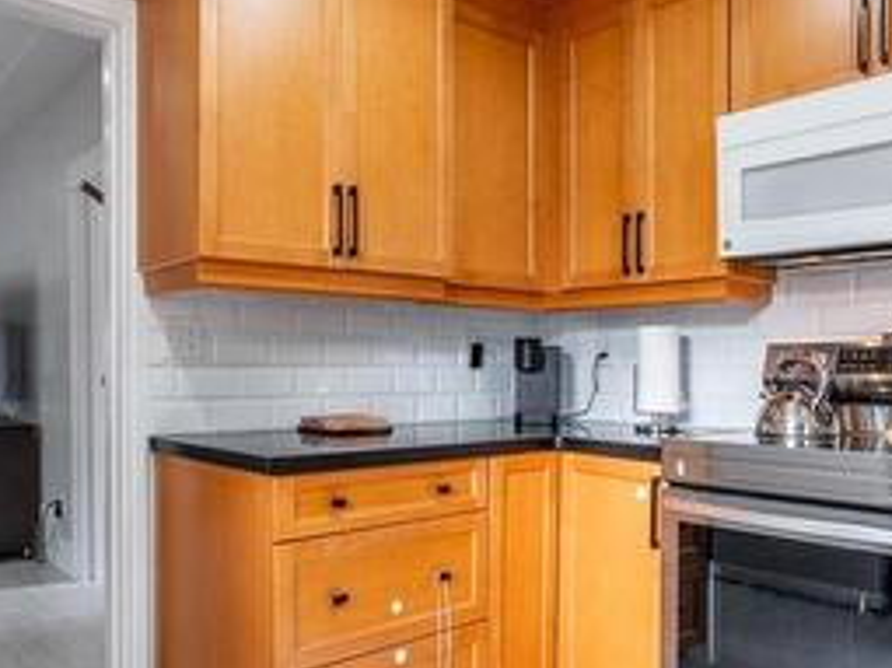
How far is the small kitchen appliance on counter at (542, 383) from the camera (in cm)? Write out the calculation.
Edge pixels: (540, 337), (538, 428)
Actual size ≈ 33.4 cm
Size in the image = √((540 - 538)² + (428 - 337)²) = 91 px
Focal length ≈ 830 px
Distance = focal length × actual size / size in the image = 830 × 33.4 / 91 = 304.6 cm
